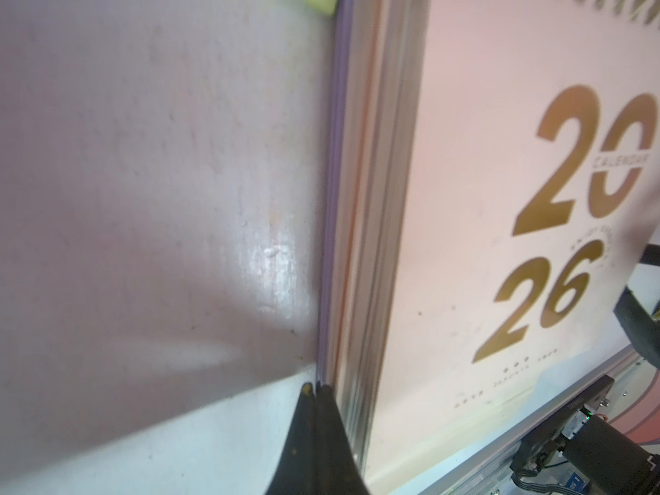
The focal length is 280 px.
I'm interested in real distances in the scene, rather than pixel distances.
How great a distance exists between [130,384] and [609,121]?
15.5 centimetres

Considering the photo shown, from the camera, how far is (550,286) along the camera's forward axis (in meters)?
0.115

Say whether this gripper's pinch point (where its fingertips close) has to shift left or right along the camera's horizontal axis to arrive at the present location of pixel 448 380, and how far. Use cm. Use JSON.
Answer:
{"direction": "right", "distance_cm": 5.3}

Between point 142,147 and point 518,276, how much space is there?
0.118 m

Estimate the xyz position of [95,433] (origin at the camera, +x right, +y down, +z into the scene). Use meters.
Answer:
(-0.065, 0.048, 0.073)

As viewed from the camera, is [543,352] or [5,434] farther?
[543,352]

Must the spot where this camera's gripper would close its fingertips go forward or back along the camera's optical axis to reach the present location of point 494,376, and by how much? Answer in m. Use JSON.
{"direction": "forward", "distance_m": 0.035}

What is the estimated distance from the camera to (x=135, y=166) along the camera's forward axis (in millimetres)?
55

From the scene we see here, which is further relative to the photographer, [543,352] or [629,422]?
[629,422]

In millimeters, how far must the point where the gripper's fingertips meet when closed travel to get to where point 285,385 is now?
13

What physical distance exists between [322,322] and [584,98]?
95 millimetres

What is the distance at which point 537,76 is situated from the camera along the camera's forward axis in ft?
0.221

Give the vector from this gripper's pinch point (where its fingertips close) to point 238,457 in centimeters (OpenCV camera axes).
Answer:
(-2.9, 2.7, 1.0)

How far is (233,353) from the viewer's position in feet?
0.283

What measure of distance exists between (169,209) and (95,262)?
0.063 ft

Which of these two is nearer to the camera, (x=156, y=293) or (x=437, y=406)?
(x=156, y=293)

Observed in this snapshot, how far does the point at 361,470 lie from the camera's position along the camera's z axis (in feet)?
0.350

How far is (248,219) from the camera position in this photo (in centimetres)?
7.2

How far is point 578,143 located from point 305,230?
0.082 m

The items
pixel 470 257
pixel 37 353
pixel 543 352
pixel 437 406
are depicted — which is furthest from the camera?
pixel 543 352

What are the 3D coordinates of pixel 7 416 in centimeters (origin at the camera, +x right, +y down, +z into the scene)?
(-7.6, 3.7, 6.0)

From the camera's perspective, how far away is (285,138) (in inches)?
2.67

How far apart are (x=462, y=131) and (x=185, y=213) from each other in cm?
6.7

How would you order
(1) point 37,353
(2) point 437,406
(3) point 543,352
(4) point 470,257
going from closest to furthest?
1. (1) point 37,353
2. (4) point 470,257
3. (2) point 437,406
4. (3) point 543,352

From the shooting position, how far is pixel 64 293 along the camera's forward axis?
57 mm

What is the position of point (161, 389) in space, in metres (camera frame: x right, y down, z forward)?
(-0.050, 0.039, 0.078)

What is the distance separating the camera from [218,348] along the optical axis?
8.3cm
